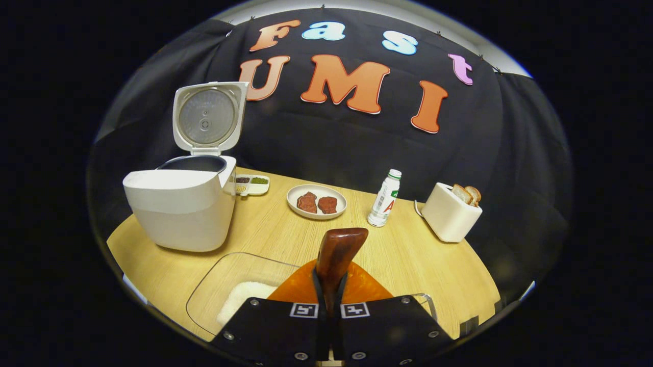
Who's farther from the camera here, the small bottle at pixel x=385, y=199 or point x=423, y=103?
point x=423, y=103

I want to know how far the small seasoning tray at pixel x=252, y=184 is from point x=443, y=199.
26.9 inches

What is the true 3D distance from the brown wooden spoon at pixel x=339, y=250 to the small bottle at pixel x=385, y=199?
14.1 inches

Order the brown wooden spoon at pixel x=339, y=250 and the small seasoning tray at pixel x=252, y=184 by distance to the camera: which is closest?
the brown wooden spoon

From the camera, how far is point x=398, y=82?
19.9 inches

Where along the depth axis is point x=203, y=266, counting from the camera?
8.6 inches

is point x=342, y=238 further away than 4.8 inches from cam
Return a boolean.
false

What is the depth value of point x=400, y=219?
19.8 inches

